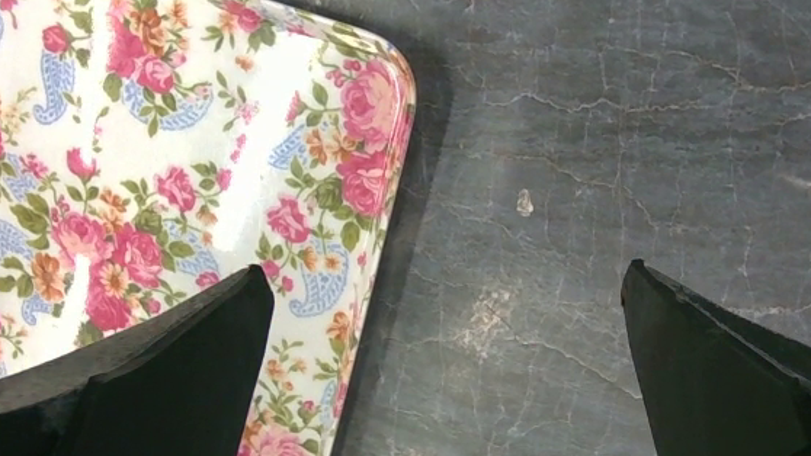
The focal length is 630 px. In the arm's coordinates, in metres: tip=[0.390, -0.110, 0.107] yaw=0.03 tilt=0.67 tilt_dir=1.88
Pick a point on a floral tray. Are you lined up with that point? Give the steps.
Floral tray: pixel (175, 119)
Where the gripper would land if it went straight down: (502, 190)
Offset right in the picture ≈ -0.139 m
Offset up in the picture ≈ 0.024 m
Picture right, in the arm's axes = (cos(yaw), sin(yaw)) = (cos(0.03), sin(0.03)) = (1.000, 0.030)
Picture up, in the arm's axes = (-sin(yaw), cos(yaw)) = (-0.030, 1.000)
Move = offset right * picture right + offset up * picture up = -0.139 * (1.000, 0.030) + 0.024 * (-0.030, 1.000) = (-0.140, 0.020) m
Goal = tip + move = (0.390, -0.110) + (-0.140, 0.020) = (0.250, -0.090) m
Distance to move = sqrt((-0.140)^2 + 0.020^2) = 0.141 m
Lined up (within 0.02 m)? 0.141 >= 0.02, so no
